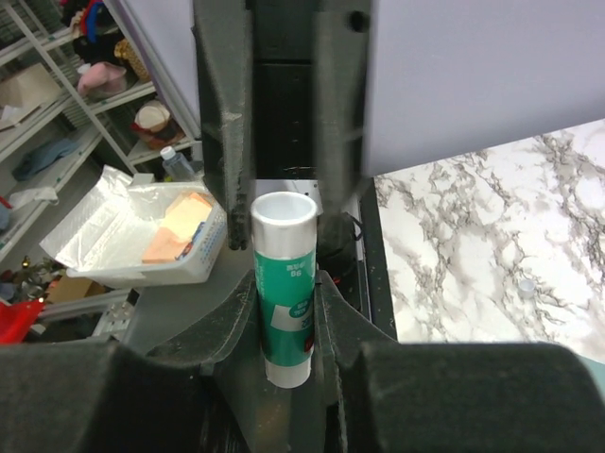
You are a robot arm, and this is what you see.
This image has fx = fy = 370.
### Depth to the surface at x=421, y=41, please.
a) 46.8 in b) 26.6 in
b

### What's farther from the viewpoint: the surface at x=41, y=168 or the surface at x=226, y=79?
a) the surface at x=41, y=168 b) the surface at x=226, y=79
a

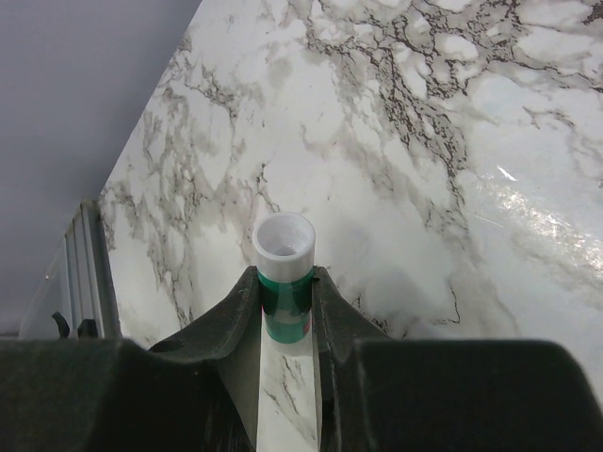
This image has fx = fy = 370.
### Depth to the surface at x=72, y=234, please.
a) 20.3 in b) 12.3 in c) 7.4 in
a

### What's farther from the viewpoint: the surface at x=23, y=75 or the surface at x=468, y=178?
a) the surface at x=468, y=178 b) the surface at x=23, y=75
b

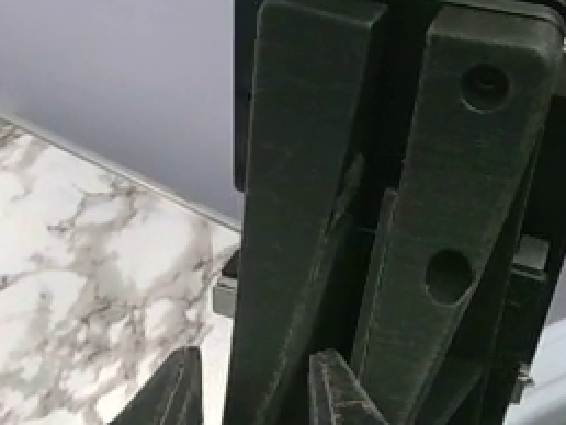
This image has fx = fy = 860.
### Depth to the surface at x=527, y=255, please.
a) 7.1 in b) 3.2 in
a

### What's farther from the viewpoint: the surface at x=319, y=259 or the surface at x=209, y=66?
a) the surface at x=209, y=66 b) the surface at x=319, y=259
a

